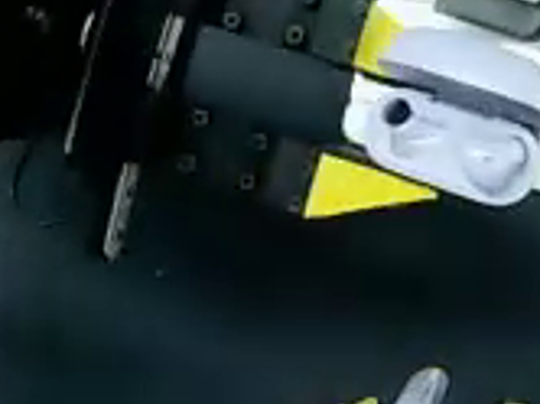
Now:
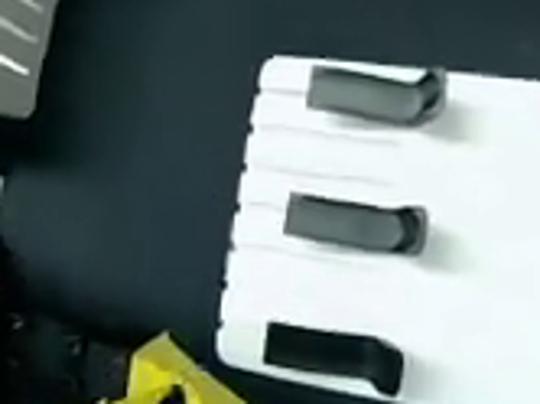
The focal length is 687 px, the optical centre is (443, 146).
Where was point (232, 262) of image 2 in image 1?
[377, 39]
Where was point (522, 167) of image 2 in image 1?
out of view
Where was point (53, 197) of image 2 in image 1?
out of view
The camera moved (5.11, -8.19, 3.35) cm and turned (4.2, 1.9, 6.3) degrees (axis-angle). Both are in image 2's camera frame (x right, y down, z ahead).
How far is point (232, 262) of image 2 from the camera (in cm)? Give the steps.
Same point in image 1: (377, 39)
Lens distortion: too large to triangulate
Depth ≈ 33.1 cm
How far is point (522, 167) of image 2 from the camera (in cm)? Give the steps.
Same point in image 1: out of view, so can't triangulate
Depth ≈ 31.8 cm
